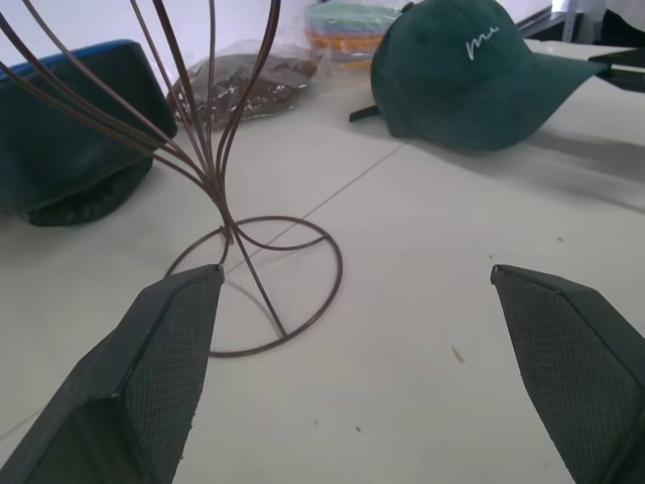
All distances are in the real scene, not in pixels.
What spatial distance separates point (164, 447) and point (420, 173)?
0.38 meters

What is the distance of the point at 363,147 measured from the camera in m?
0.46

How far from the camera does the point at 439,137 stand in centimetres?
43.1

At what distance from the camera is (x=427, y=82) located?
423mm

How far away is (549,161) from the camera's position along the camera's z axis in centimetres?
38.5

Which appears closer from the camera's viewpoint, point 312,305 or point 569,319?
point 569,319

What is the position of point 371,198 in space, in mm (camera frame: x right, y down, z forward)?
(47, -45, 382)

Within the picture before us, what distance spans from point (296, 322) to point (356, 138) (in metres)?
0.28

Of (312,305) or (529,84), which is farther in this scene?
(529,84)

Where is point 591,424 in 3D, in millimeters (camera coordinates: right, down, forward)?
(44, 30, 65)

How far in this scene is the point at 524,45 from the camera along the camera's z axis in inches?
16.03

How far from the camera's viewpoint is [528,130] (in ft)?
1.27

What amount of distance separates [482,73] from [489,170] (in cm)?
10.3

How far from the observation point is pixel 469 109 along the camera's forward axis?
0.41 m

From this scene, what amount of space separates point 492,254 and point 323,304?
13.4cm

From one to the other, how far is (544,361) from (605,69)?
1.238ft

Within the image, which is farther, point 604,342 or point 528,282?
point 528,282

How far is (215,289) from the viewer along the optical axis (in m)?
0.10

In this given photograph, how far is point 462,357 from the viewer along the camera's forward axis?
0.787 ft

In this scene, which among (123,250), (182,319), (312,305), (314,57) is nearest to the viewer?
(182,319)

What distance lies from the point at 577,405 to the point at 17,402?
0.33 metres

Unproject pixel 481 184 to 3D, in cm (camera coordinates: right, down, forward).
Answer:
(15.0, -5.8, 37.5)

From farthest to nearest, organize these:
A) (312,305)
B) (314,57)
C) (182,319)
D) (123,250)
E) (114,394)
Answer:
1. (314,57)
2. (123,250)
3. (312,305)
4. (182,319)
5. (114,394)
